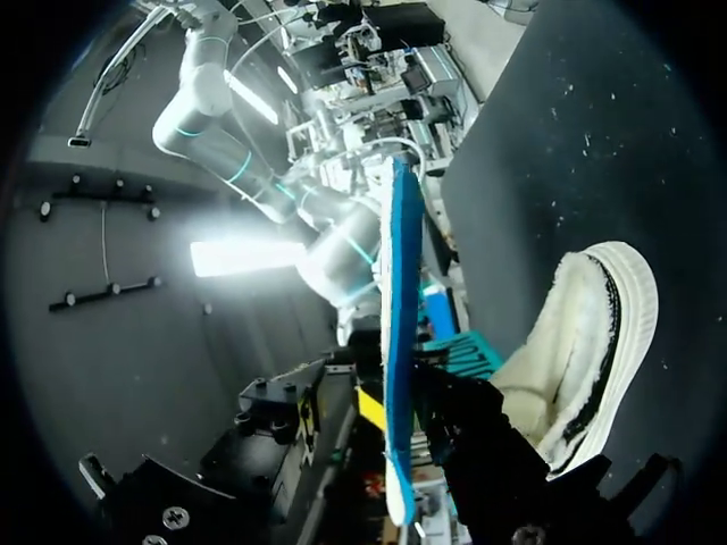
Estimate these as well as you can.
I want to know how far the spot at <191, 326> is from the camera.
That's 215.9cm.

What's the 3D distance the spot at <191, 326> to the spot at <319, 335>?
I'd say 376.8cm.

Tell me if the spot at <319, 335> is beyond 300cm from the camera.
yes

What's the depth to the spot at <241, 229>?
Its depth is about 354.9cm.

